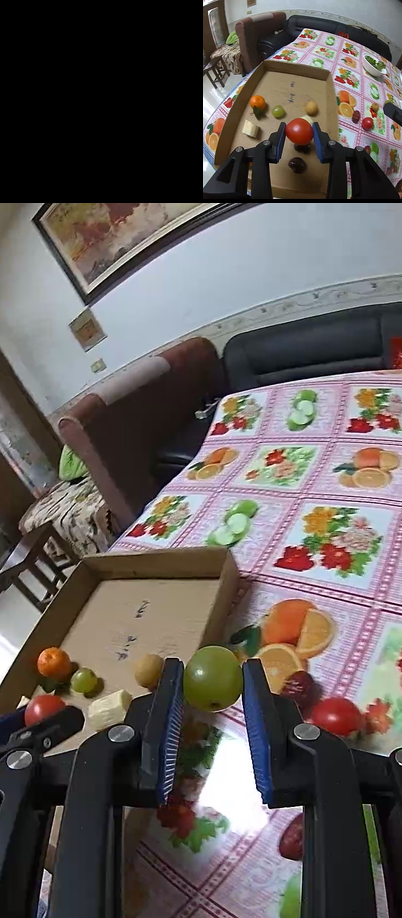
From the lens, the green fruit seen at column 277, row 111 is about 18.0 cm away.
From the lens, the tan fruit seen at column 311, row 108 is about 19.4 cm away.
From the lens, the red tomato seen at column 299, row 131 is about 10.1 cm away.
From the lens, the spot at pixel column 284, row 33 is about 123.5 cm away.
